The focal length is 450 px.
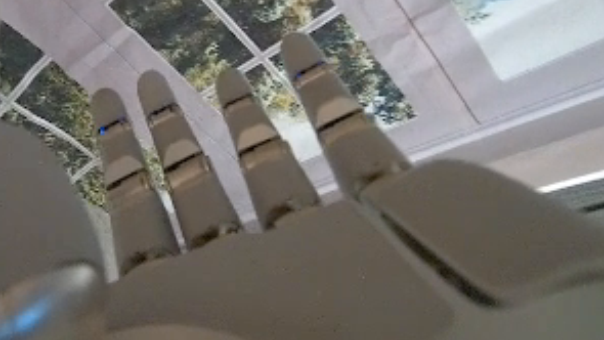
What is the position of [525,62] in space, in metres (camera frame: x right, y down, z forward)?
(0.250, -0.122, 0.643)

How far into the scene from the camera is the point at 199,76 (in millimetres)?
654

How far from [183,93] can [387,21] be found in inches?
11.58

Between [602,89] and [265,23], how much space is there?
1.315ft

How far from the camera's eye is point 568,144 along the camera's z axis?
2.444 ft

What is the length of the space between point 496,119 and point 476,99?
0.046 meters

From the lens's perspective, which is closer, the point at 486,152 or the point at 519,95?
the point at 519,95

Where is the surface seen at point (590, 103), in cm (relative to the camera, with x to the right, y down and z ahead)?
(33.3, -8.1, 68.9)

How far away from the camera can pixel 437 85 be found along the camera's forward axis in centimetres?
66.8

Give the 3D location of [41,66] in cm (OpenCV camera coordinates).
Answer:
(-40.5, -14.8, 63.3)

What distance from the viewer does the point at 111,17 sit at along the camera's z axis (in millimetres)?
572

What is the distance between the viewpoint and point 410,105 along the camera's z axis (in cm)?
69.5

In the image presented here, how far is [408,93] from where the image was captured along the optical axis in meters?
0.679

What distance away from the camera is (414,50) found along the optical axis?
2.064 feet

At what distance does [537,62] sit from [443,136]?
0.461 ft

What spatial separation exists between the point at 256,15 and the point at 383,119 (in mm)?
241

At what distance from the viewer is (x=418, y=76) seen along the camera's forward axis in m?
0.658

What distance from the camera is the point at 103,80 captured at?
657mm

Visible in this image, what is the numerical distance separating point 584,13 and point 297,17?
29.5 centimetres
